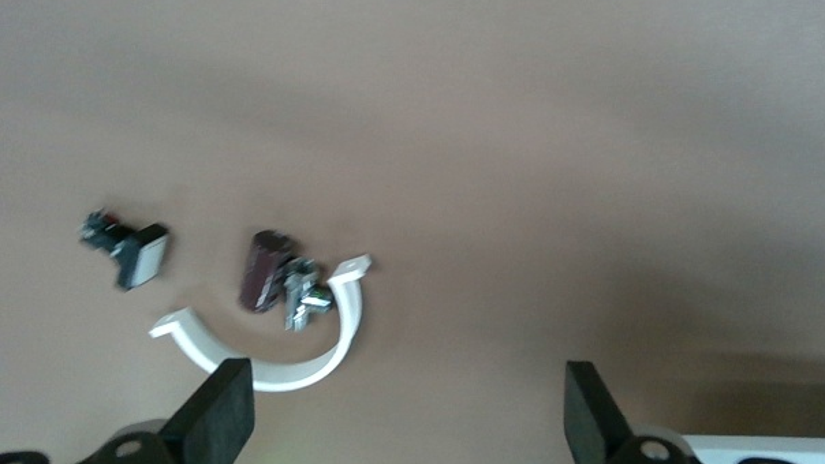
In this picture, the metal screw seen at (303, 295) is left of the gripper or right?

left

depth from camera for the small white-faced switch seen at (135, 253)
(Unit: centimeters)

40.4

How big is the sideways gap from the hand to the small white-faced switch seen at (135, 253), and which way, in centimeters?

22.5 left

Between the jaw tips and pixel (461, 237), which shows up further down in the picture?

the jaw tips

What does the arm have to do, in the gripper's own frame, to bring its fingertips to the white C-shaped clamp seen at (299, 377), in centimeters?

11.0 left, then 12.1 down, then 27.3 forward

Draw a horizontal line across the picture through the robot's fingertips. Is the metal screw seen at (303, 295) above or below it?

above

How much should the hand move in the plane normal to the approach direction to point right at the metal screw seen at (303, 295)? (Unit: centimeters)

9.7 left, then 4.2 down

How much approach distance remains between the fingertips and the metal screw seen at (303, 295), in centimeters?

24.6

